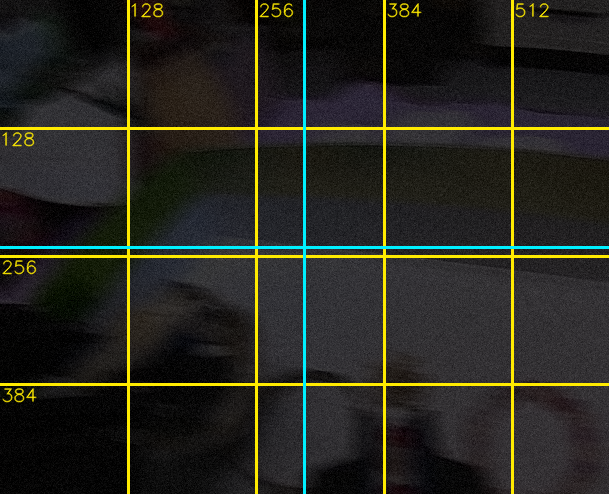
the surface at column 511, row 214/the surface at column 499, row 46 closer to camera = The surface at column 511, row 214.
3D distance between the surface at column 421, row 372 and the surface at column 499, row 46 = 66.4 inches.
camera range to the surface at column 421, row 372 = 7.8 inches.
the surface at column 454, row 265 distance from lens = 9.8 inches.
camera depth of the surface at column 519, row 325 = 8.2 inches.
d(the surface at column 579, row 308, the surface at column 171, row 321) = 7.2 inches.
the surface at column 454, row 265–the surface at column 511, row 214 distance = 1.9 inches.
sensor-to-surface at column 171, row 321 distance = 6.5 inches.
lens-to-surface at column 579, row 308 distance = 8.0 inches.
